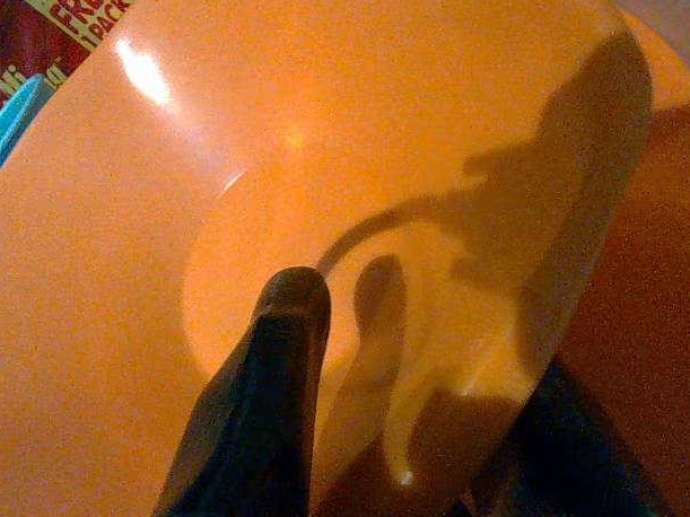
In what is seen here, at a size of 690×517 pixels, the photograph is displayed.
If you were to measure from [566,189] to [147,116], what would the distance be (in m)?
0.184

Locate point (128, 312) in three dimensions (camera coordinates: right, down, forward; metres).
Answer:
(-0.090, 0.022, 0.189)

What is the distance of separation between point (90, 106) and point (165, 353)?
4.32 inches

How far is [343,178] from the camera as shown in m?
0.160

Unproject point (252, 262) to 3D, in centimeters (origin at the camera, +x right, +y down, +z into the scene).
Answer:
(-3.5, 0.1, 17.3)

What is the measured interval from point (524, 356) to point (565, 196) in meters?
0.024

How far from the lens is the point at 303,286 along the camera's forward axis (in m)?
0.094

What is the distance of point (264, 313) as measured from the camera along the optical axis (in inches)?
3.12

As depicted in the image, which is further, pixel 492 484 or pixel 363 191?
pixel 363 191

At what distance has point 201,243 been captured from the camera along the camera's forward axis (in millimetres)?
193

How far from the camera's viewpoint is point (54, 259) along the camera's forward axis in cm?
19.0

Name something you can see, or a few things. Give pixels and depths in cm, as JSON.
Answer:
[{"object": "bowl", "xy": [323, 138], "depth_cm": 17.3}]

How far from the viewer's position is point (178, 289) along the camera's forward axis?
0.629 feet

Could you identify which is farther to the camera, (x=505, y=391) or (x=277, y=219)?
(x=277, y=219)

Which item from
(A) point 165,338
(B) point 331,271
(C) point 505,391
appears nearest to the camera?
(C) point 505,391

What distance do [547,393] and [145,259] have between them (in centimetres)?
17.6

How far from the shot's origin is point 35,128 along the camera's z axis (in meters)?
0.189

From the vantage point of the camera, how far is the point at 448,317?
0.232 ft
